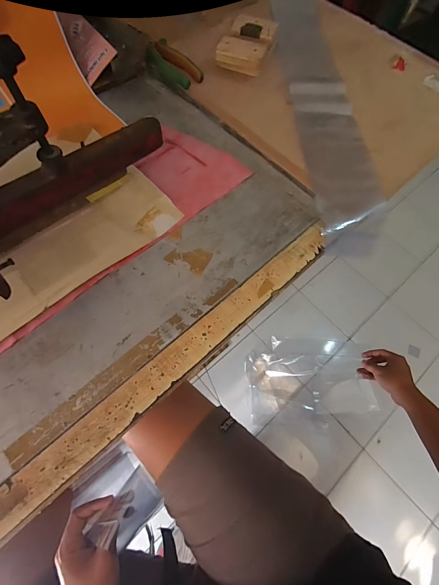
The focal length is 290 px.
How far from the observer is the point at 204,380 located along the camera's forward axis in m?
1.137

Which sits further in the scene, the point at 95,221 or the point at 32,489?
the point at 95,221

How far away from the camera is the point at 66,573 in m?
0.366

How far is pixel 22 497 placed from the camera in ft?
0.813

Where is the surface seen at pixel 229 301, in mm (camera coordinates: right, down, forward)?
(12, 10, 335)

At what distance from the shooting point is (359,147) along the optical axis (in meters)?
0.441

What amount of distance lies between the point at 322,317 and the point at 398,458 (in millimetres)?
581

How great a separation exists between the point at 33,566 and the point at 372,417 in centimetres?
108.9

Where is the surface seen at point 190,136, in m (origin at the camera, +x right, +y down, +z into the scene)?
(-0.043, -0.236, 0.438)

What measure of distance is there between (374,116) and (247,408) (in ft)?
3.065

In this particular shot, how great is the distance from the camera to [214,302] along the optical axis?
33.0cm

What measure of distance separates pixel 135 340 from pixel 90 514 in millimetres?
296

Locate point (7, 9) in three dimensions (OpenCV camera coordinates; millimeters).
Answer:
(-264, -353, 362)

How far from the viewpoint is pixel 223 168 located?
1.360 ft

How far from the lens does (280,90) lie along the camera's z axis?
0.488m

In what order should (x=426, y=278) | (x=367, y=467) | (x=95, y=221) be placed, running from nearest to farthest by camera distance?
(x=95, y=221), (x=367, y=467), (x=426, y=278)

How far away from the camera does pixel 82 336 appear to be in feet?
0.995

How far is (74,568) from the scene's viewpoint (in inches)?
14.70

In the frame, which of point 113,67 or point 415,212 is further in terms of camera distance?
point 415,212

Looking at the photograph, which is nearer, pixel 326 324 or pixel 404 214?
pixel 326 324

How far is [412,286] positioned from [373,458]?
36.02 inches

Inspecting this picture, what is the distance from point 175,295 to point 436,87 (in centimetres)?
62.9

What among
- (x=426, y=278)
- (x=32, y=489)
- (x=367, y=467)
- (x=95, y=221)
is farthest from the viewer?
(x=426, y=278)
